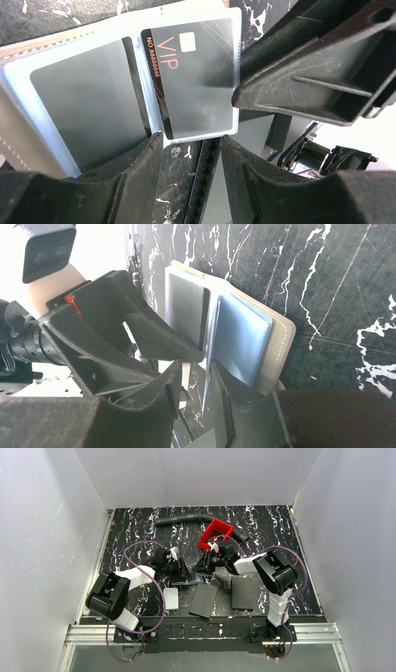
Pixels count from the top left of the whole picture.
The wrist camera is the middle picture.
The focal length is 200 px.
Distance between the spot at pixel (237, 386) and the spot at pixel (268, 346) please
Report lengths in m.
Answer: About 0.051 m
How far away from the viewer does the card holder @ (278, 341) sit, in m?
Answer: About 0.122 m
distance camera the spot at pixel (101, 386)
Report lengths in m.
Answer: About 0.174 m
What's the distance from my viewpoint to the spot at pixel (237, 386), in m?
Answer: About 0.090 m
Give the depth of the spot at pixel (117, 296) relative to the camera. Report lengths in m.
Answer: About 0.195 m
